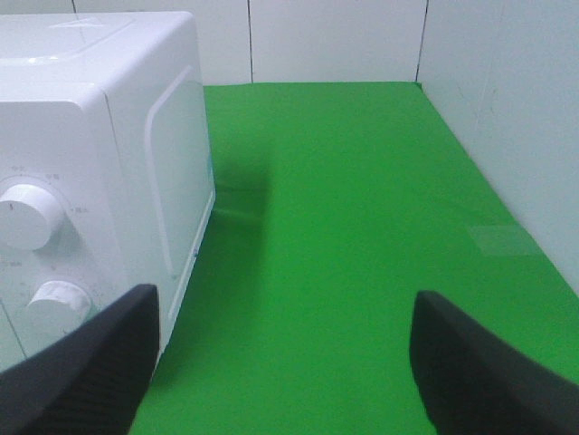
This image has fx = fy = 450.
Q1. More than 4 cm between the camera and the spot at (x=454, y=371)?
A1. Yep

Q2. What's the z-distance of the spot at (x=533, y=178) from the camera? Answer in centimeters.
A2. 54.2

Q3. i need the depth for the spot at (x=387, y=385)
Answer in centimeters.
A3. 38.1

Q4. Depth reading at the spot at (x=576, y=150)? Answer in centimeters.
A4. 46.5

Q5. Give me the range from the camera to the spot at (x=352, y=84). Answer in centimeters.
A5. 103.2

